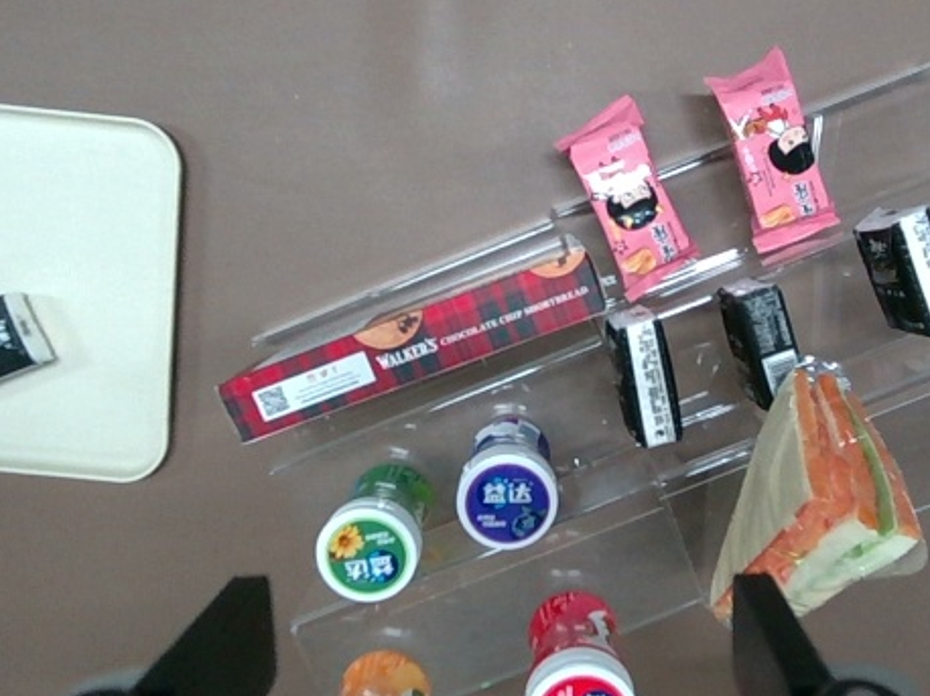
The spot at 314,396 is 11.0 cm above the tabletop.
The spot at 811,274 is 0.0 cm above the tabletop.
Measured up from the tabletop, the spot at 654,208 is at 6.5 cm.
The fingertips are 42.9 cm off the tabletop.
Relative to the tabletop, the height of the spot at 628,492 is 3.3 cm.
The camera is 57.7 cm above the tabletop.
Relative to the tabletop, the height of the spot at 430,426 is 1.9 cm.
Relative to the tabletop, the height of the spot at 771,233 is 5.2 cm.
